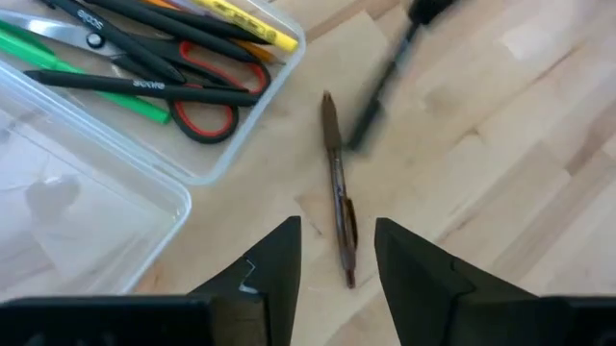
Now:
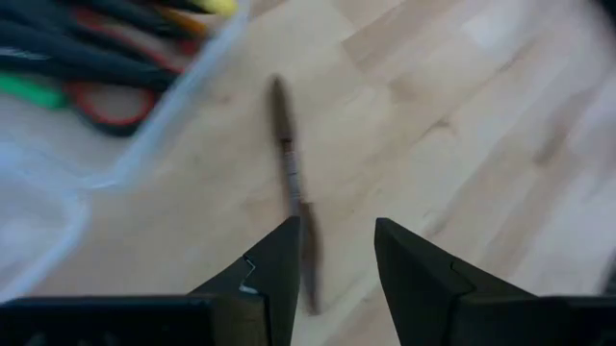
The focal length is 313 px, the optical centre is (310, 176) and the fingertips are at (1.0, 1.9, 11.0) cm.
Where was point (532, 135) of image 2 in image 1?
[566, 141]
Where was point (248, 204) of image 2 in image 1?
[303, 199]
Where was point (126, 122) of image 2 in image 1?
[215, 134]
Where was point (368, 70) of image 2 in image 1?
[406, 85]
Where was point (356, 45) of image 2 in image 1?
[396, 63]
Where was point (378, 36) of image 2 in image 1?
[416, 53]
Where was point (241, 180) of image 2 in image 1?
[298, 179]
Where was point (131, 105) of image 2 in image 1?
[217, 119]
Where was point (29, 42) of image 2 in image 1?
[148, 75]
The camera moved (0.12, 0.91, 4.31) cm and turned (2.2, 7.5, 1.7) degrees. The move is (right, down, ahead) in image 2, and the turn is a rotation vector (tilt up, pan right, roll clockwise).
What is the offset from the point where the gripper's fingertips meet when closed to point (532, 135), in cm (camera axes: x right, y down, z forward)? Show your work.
Match in image 1: (566, 141)
Lens distortion: small
Corrected for the turn = (566, 141) rotated by (-2.2, -7.5, -1.7) degrees = (502, 149)
Disparity in x = 502 - 532 = -30 px
Pixels from centre = 502 - 310 = 192 px
Depth = (focal length * move right - pixels from centre * move ahead) / disparity = (313 * 0.12 - 192 * 4.31) / (-30) = (37.56 - 827.52) / (-30) = -789.96 / (-30) = 26.3 cm
Right of the camera ≈ 18.9 cm
Down from the camera ≈ -3.5 cm
Offset = (right, down, depth) - fingertips = (18.9, -3.5, 26.3) - (1.0, 1.9, 11.0) = (17.9, -5.4, 15.3) cm
Between the fingers? no
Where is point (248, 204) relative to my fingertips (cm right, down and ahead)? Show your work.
Match in image 1: (303, 199)
Lens distortion: small, but the point shifts too little to triangulate reliably
Estimated depth ≈ 17.5 cm
Right of the camera = (x - centre x) * depth / focal length = (248 - 310) * 17.5 / 313 = -3.5 cm
Down from the camera = (y - centre y) * depth / focal length = (204 - 176) * 17.5 / 313 = 1.6 cm
Offset = (right, down, depth) - fingertips = (-3.5, 1.6, 17.5) - (1.0, 1.9, 11.0) = (-4.5, -0.3, 6.5) cm
Between the fingers? no
